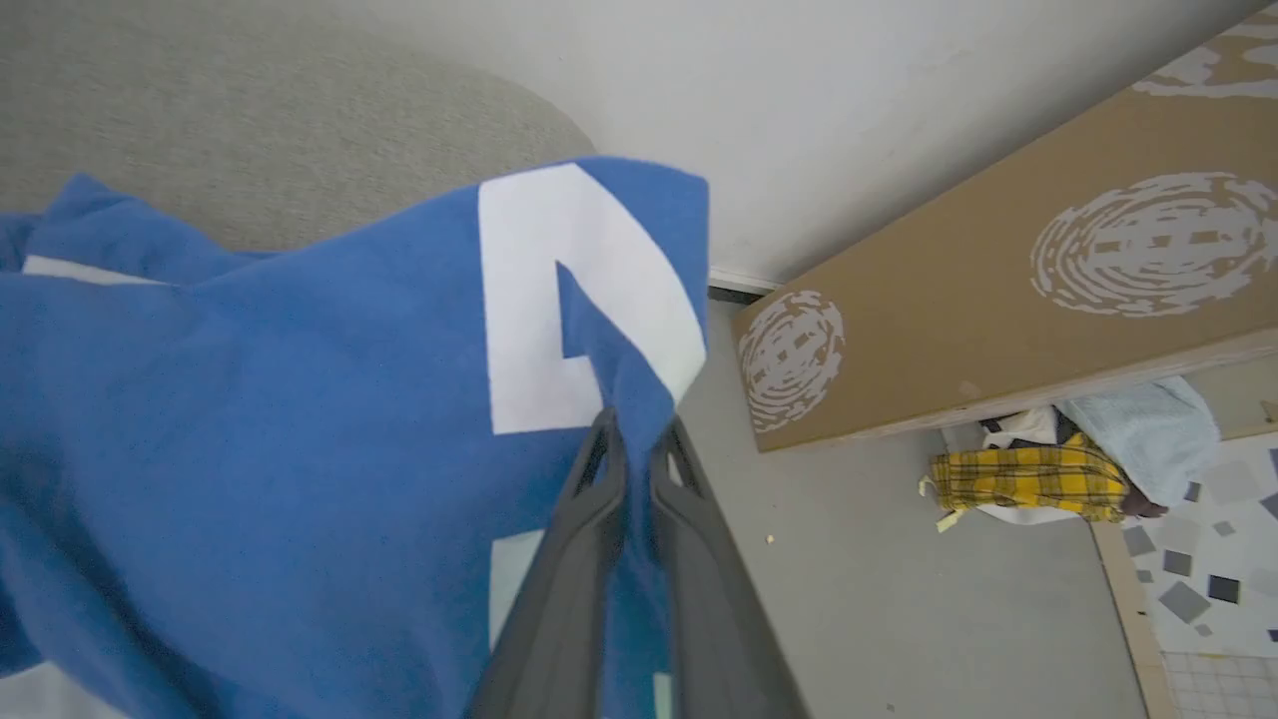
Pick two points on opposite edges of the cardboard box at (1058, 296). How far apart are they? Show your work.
True span ≈ 23.3 cm
Endpoints: (986, 170), (1109, 386)
Span in the image = √((1109 - 986)² + (386 - 170)²) = 249 px
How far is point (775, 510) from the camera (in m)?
0.744
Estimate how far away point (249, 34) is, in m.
0.236
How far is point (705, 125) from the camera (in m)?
0.477
